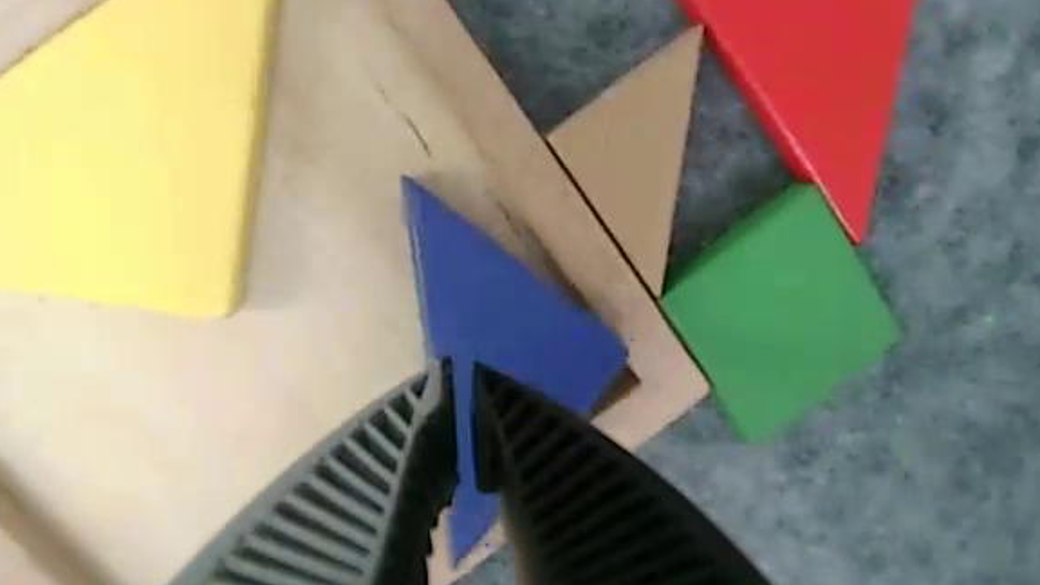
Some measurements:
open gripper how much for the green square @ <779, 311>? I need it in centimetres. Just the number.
3.6
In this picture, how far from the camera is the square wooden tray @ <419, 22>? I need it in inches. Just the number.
5.7
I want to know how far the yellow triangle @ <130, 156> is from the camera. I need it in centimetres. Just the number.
13.3
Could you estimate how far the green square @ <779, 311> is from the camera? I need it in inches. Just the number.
6.1
